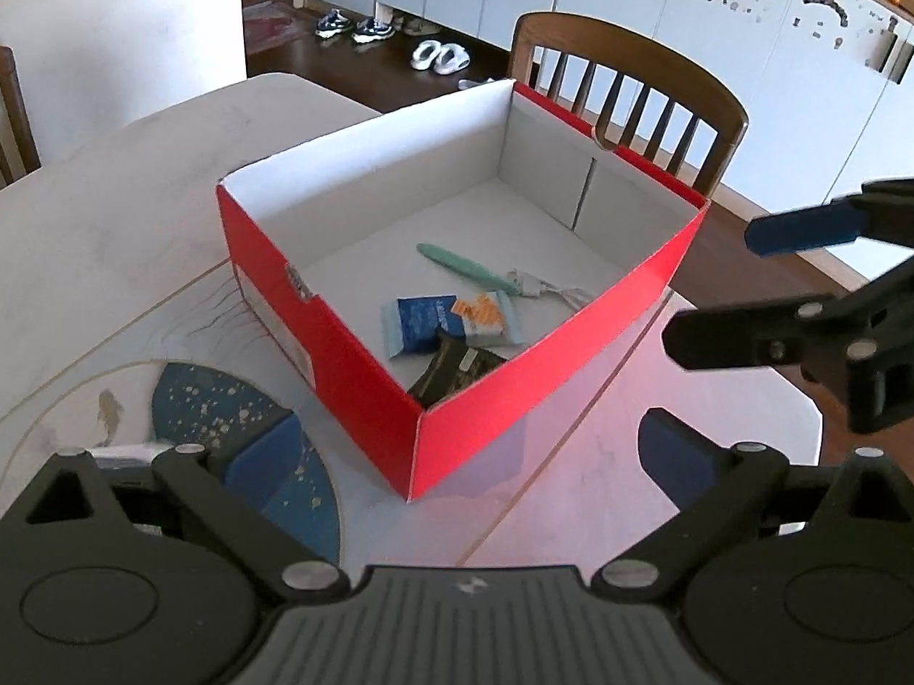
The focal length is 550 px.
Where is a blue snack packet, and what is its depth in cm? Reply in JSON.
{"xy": [452, 322], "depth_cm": 38.1}
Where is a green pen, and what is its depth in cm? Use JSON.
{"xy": [470, 268], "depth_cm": 42.8}
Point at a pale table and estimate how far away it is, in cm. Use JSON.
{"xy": [75, 235], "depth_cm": 40.7}
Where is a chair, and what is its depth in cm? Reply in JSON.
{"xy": [647, 57], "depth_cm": 83.6}
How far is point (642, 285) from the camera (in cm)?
35.2
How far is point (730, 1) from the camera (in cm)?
146.8
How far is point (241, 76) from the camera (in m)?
1.291
